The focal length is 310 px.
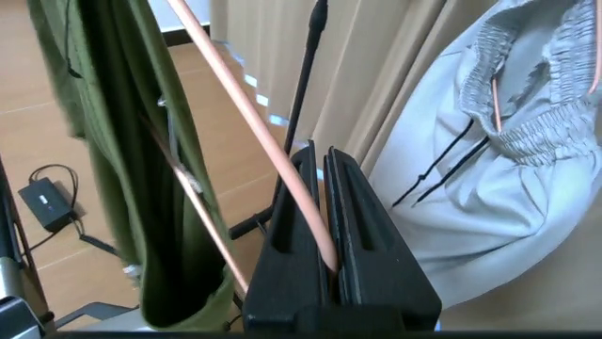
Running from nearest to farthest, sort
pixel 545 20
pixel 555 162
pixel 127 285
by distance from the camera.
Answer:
pixel 555 162 < pixel 545 20 < pixel 127 285

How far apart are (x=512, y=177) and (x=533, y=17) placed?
0.213 metres

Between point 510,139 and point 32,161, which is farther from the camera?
point 32,161

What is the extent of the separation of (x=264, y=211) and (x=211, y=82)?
0.785 m

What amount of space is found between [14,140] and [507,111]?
167.2cm

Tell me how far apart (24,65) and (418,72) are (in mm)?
1829

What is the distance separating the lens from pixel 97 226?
3.536 feet

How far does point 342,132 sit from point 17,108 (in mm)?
1431

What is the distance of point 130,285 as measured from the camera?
984 mm

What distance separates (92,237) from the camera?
1.052m

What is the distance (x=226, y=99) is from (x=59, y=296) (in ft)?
3.351

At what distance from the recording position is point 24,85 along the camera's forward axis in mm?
1407

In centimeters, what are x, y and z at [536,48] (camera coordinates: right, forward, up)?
(28.3, 36.4, 14.8)

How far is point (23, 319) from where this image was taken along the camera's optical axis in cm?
31.6

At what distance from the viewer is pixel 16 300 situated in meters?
0.313

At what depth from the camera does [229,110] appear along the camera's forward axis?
148.3cm

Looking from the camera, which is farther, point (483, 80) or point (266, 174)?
point (266, 174)

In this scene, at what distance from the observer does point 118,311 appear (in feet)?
2.451

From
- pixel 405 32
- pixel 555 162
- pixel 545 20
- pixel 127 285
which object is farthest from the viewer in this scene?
pixel 127 285

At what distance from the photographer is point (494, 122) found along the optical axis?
36.7 cm

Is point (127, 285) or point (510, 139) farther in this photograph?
point (127, 285)

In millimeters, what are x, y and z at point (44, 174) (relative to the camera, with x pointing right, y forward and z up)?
(-996, 1165, -11)

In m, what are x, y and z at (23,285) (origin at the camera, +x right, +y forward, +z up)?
(-0.300, 0.324, -0.123)
